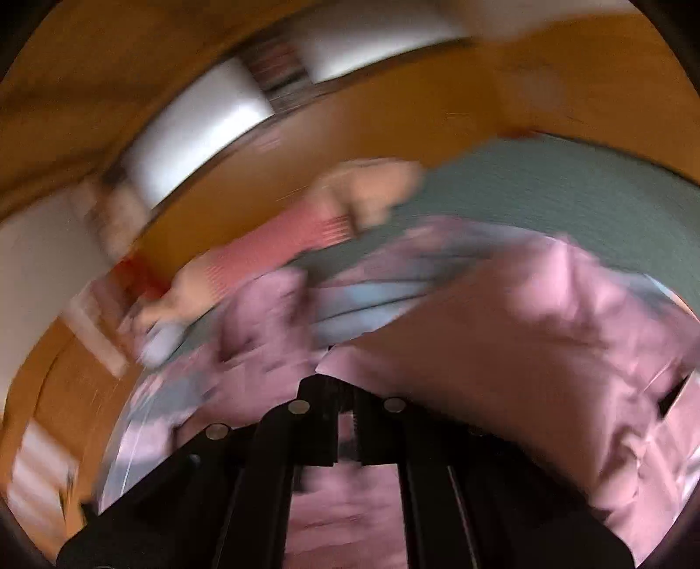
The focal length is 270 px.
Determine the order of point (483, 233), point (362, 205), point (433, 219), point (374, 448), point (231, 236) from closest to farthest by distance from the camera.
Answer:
point (374, 448), point (483, 233), point (433, 219), point (362, 205), point (231, 236)

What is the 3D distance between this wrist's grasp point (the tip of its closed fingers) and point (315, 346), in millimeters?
350

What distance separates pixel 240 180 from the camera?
3.437 feet

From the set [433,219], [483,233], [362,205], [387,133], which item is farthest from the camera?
[387,133]

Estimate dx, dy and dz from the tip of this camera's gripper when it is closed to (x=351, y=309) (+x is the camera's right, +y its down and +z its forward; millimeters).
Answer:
(9, 10, 396)

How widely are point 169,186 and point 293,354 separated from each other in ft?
3.981

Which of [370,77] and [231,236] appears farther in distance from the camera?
[231,236]

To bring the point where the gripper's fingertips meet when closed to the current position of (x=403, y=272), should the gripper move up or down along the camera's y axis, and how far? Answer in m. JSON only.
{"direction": "up", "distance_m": 0.062}

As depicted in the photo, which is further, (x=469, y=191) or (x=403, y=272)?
(x=469, y=191)

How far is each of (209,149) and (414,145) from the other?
93.6cm

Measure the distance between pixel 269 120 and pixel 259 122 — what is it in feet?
0.158

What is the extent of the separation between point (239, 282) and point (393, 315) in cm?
71.5

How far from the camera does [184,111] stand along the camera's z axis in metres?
0.909

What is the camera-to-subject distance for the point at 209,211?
43.27 inches

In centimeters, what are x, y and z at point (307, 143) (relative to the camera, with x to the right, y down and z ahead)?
(-15.9, -58.5, 99.3)

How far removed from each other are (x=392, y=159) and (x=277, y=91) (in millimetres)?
747

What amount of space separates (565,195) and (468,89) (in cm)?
77.4

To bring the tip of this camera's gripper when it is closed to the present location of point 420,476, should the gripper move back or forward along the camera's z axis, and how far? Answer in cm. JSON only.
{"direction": "back", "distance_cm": 7.8}

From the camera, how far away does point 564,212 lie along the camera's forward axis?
42.3 centimetres

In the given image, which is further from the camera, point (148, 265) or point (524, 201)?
point (148, 265)

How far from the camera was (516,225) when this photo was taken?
1.574ft

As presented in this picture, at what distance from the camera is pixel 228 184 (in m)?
1.051

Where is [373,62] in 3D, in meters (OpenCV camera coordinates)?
(0.116, -0.947, 0.852)

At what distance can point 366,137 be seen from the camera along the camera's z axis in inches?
38.96

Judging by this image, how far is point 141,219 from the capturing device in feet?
3.508

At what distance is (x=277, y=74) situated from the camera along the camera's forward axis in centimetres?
100.5

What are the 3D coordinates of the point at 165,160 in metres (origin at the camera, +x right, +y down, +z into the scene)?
(-0.902, -0.621, 1.014)
